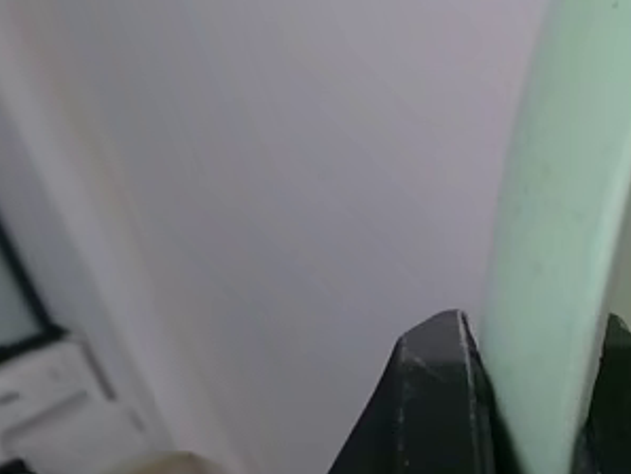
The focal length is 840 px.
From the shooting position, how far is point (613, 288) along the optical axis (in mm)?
63

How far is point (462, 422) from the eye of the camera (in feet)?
0.207

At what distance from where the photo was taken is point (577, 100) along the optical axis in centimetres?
6.7

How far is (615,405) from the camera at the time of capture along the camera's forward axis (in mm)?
65

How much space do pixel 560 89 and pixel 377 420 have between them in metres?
0.031

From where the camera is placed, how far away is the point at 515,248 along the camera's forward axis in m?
0.069

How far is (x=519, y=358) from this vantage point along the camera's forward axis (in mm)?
67

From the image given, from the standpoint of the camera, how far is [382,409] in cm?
6.7

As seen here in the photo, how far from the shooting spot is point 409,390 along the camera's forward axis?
6.7 centimetres

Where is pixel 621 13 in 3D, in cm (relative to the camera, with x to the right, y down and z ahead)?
(2.5, -1.8, 6.6)

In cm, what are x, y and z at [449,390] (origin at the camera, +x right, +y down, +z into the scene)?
(1.1, 1.2, 6.6)

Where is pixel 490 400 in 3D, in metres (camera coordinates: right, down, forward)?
(0.015, 0.014, 0.068)

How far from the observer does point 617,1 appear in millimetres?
67
